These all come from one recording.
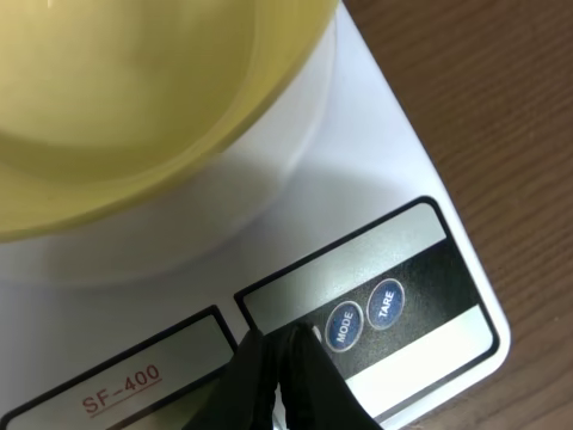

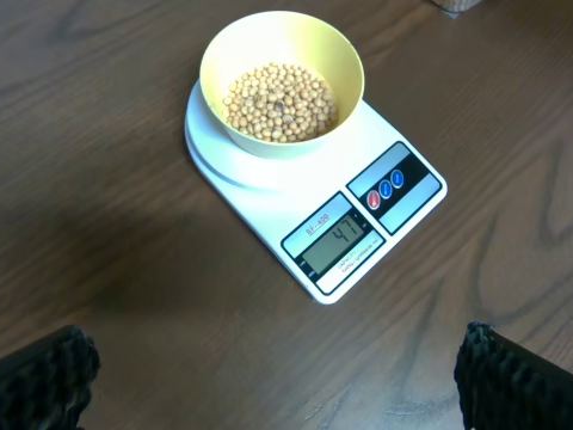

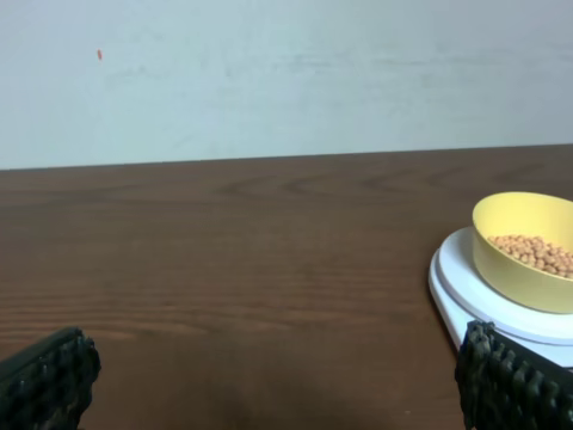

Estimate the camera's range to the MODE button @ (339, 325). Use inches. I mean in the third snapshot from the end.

4.5 in

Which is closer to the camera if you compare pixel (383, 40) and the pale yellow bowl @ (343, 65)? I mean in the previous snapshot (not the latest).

The pale yellow bowl @ (343, 65)

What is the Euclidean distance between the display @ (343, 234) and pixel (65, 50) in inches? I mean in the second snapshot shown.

12.9 in

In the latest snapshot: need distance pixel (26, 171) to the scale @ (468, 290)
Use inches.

24.8 in

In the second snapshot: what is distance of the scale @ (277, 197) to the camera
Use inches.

12.2 in

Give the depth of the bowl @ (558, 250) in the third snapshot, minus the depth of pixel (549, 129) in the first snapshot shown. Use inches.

7.7 in

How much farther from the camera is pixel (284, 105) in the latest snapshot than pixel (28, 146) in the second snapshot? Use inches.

9.3 in

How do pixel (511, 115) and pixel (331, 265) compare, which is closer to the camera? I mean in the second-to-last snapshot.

Pixel (331, 265)

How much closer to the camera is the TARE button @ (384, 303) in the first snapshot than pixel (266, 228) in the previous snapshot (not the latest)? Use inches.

7.2 in

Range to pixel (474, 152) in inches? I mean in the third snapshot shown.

24.7 in

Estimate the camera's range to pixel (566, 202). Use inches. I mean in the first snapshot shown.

5.8 in

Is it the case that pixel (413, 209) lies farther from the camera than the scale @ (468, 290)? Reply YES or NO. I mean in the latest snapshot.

YES

